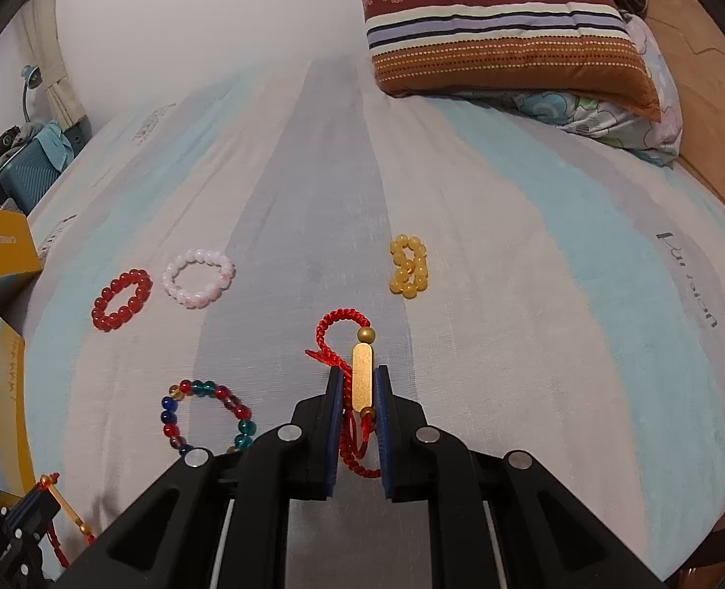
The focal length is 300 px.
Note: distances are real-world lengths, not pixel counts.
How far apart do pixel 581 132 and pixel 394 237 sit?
568mm

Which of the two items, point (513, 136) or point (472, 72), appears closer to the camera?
point (513, 136)

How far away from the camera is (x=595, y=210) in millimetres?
263

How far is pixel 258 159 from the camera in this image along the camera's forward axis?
1.287 ft

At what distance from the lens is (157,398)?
16.7 centimetres

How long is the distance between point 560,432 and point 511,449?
3.6 cm

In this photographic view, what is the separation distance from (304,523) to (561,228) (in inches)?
12.56

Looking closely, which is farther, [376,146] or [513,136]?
[513,136]

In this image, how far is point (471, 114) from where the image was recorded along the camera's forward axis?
0.482 meters

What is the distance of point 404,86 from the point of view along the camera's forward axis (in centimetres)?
56.0

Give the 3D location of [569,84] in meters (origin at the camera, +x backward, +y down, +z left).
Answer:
(-0.386, -0.431, -0.419)

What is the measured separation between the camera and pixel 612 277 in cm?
20.1

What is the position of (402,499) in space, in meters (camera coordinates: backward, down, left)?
(-0.064, 0.053, -0.010)

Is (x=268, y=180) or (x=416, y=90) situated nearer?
(x=268, y=180)

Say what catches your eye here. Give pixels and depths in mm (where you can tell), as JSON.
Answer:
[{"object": "gold bar", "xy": [362, 382], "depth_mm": 117}, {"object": "folded yellow bead bracelet", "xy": [409, 271]}]

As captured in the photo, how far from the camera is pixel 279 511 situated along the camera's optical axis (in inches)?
2.02

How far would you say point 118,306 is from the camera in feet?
0.727

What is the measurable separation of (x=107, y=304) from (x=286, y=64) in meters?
0.964
